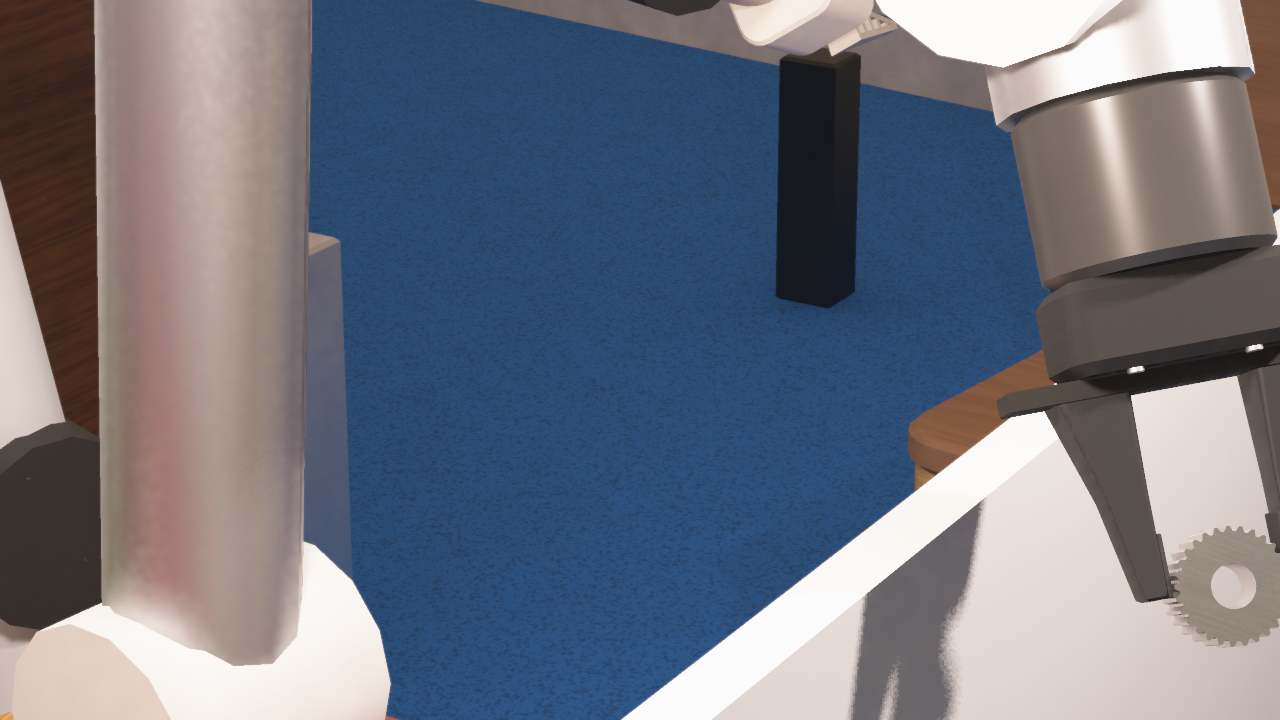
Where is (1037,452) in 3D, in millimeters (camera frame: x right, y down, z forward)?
(125, 29, 995)

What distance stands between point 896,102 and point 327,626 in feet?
11.831

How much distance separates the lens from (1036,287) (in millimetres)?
3974

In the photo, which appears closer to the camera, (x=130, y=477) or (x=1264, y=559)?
(x=1264, y=559)

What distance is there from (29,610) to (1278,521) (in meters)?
0.645

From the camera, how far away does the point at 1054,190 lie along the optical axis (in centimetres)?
87.7

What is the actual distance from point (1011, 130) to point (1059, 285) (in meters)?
0.056

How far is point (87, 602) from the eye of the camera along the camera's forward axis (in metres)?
1.369

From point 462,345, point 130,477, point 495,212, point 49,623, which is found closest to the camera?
point 130,477

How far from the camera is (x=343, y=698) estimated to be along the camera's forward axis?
1.187 m

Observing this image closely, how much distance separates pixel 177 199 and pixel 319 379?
1732mm

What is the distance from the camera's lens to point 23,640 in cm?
137.4

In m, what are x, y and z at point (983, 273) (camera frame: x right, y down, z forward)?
(0.437, -0.110, 4.022)

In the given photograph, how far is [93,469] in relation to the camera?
1.351 meters

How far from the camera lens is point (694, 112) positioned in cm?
467.7

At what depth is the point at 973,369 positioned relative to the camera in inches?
146.16

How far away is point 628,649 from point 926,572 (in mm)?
2110

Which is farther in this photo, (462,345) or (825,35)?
(462,345)

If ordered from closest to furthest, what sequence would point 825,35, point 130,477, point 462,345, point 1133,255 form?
1. point 1133,255
2. point 130,477
3. point 825,35
4. point 462,345

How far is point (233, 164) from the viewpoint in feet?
3.521

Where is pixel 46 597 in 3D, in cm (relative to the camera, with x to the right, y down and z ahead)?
(-25.4, 10.2, 135.5)

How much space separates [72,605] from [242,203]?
0.343 metres
